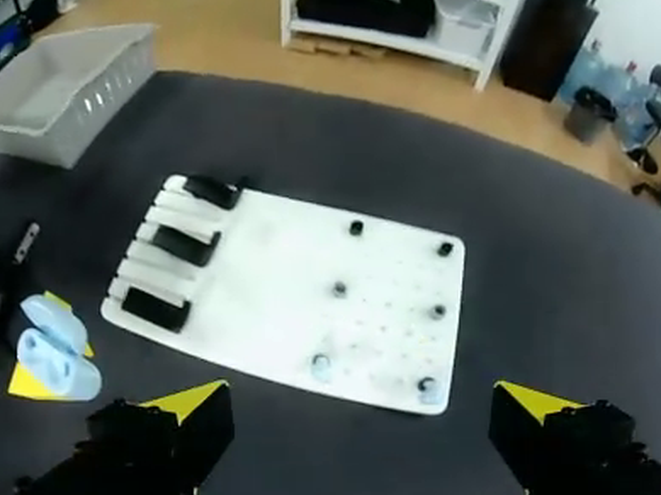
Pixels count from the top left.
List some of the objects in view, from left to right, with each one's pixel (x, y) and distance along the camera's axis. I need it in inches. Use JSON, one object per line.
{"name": "white plastic board", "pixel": [361, 308], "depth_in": 11.2}
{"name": "black trash can", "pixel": [592, 111], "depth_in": 58.7}

